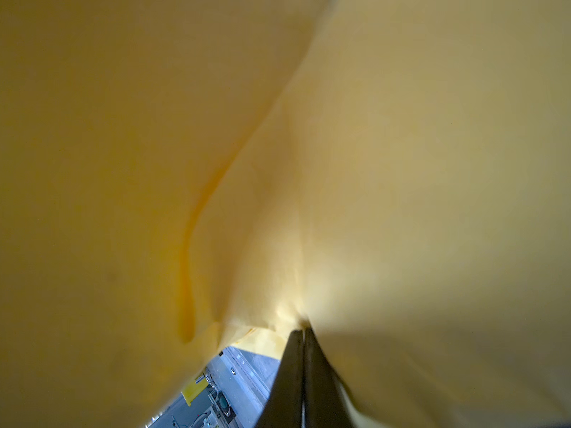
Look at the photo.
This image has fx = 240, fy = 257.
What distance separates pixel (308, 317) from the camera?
Approx. 11.5 centimetres.
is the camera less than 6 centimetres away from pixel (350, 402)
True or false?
False.
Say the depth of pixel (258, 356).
Approx. 20.7 centimetres.
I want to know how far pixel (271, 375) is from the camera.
Approx. 20.2 centimetres.
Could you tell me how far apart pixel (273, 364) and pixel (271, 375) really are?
Approx. 3.0 centimetres.
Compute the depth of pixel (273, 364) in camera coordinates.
Approx. 18.1 centimetres.
